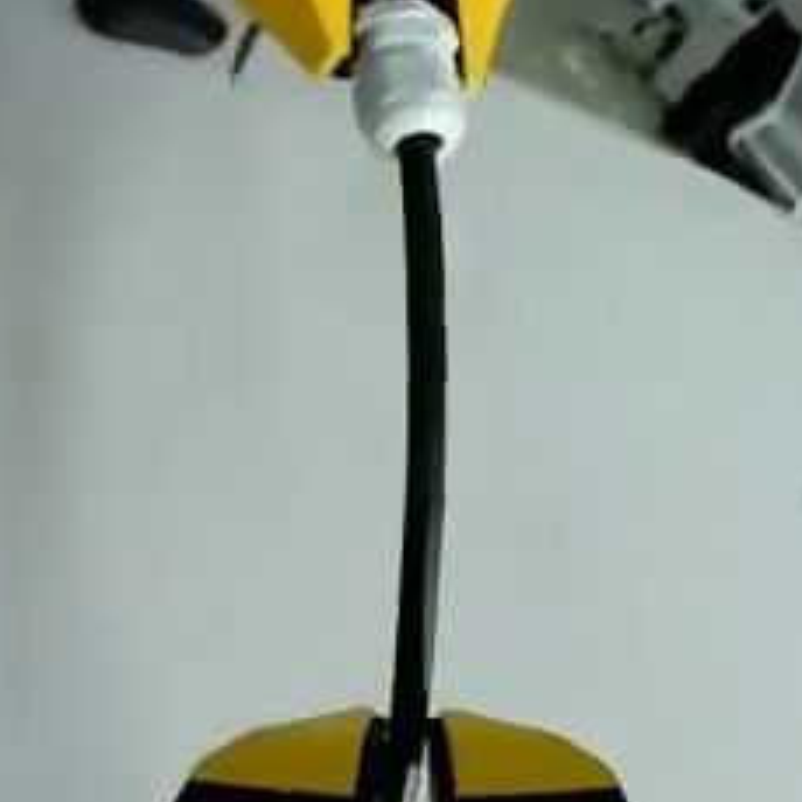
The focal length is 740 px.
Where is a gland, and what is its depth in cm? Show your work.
Pixel: (404, 85)
Edge pixels: (351, 77), (457, 77)
Apparent span = 457 - 351 = 106 px
True span ≈ 1.8 cm
Distance from the camera = focal length × true span / apparent span = 740 × 1.8 / 106 = 12.6 cm
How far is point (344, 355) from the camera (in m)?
0.324
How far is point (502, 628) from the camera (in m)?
0.266
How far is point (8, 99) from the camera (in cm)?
33.2
